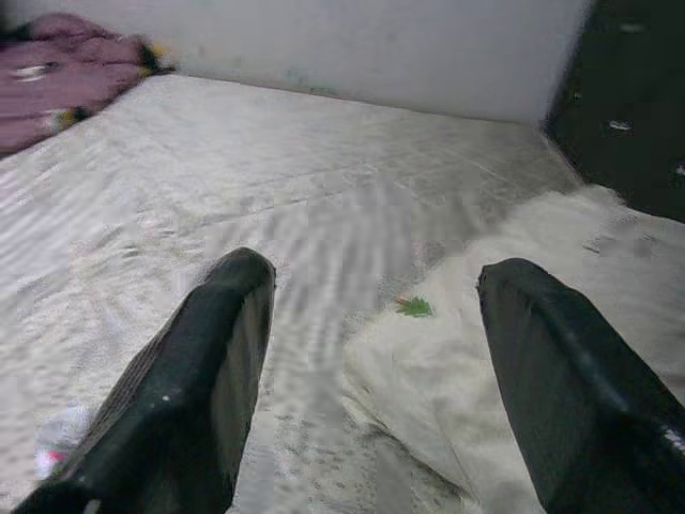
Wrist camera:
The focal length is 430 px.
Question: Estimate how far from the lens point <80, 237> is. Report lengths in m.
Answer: 0.717 meters.

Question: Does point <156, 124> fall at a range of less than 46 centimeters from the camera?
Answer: No.

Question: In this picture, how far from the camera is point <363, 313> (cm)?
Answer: 64.7 centimeters.

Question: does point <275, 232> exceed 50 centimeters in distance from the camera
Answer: Yes.

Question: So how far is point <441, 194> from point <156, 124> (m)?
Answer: 0.729 meters.

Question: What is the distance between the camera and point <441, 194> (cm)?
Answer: 96.4 centimeters.

